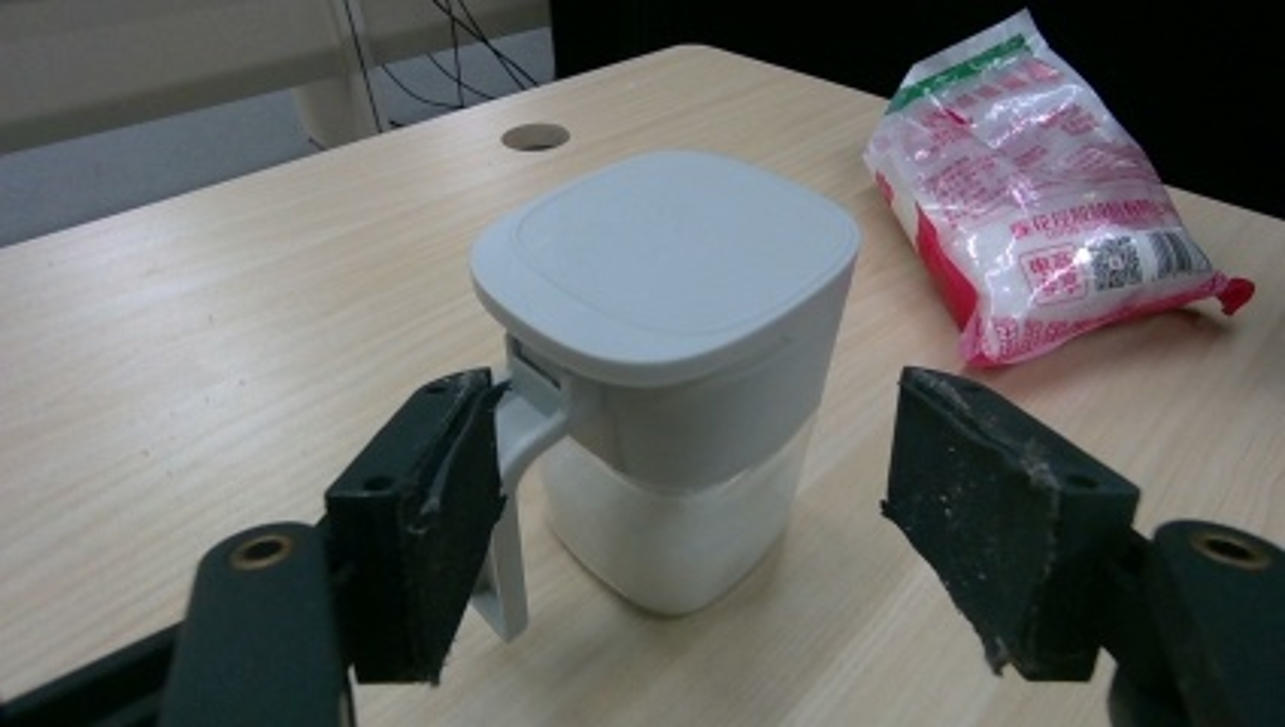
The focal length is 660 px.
Question: How broad is the plastic bag?
Answer: About 12.1 cm.

Question: Can you tell how far the white lid is from the camera?
Answer: About 15.1 cm.

